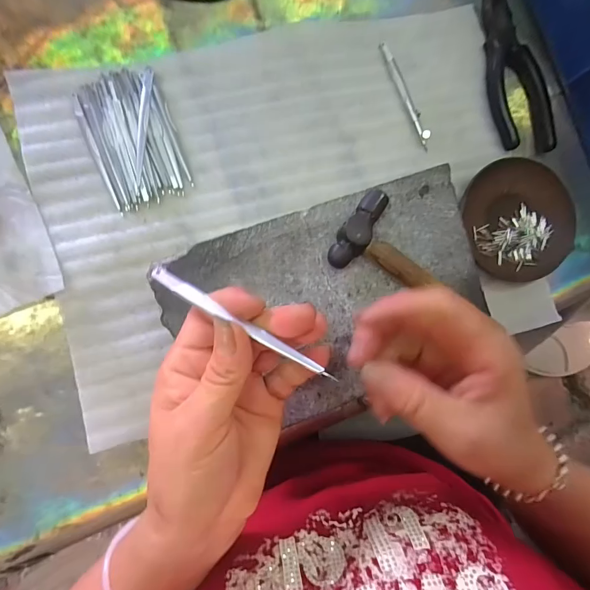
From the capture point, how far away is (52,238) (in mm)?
307

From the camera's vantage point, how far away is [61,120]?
0.311 metres

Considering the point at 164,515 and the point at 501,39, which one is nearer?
the point at 164,515

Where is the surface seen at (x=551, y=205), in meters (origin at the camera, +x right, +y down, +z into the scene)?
(0.253, -0.088, 0.364)

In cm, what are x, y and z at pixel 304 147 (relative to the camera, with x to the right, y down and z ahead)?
(0.9, -13.6, 34.0)

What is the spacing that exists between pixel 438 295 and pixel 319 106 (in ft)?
0.801

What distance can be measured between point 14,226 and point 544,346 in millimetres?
1139

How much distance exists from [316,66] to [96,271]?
10.59 inches

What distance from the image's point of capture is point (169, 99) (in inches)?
12.68

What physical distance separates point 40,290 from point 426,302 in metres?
0.300

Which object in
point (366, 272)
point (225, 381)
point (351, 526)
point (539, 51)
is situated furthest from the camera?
point (539, 51)

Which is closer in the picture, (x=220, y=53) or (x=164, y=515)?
(x=164, y=515)

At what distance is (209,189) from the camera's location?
32.6 centimetres

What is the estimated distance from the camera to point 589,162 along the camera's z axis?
0.377m

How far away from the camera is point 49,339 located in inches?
12.12

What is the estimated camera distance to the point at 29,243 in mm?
304

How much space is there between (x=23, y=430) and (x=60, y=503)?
6.7 cm

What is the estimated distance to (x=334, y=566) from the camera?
21.6 cm

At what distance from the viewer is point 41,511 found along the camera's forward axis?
301mm

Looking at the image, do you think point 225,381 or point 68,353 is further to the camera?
point 68,353

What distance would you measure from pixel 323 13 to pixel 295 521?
0.428m

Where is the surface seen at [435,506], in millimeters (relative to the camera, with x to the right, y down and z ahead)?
(90, 136, 237)

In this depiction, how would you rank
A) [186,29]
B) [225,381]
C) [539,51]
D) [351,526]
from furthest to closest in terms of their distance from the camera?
[539,51] → [186,29] → [351,526] → [225,381]
